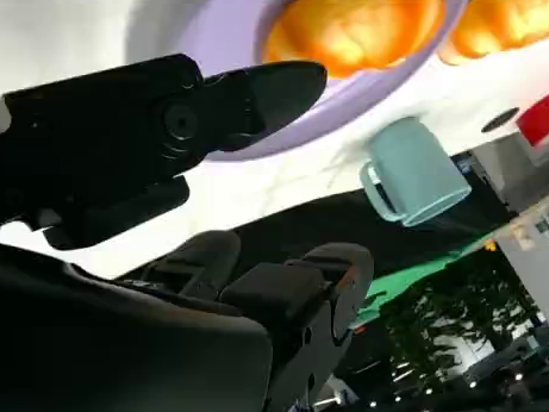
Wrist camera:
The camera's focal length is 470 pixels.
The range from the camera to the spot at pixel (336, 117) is 35.7 centimeters.
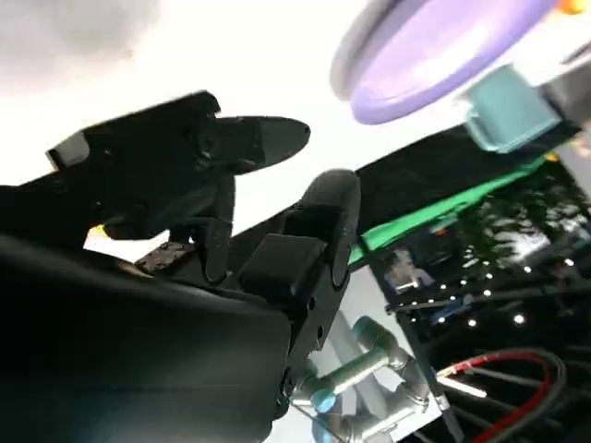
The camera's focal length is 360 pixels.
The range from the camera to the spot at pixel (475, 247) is 429.8 centimeters.
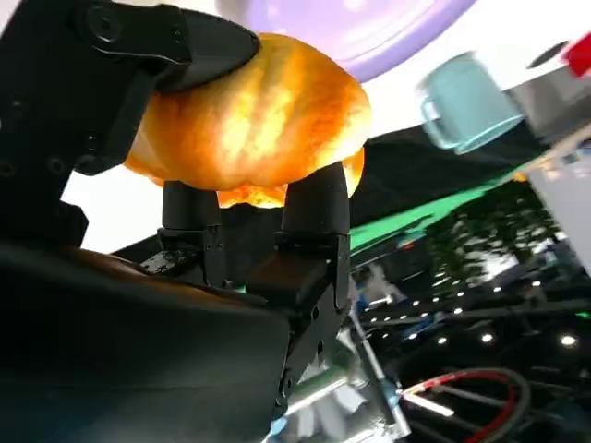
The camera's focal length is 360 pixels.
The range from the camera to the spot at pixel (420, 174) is 91.2 centimeters.
